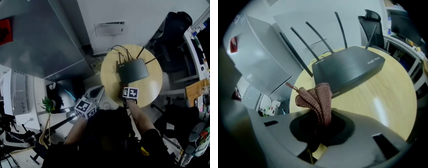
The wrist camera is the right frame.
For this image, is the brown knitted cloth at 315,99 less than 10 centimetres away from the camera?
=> Yes.
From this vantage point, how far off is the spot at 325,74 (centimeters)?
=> ~14.6 centimetres.
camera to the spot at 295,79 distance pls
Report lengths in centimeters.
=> ~47.1 centimetres.
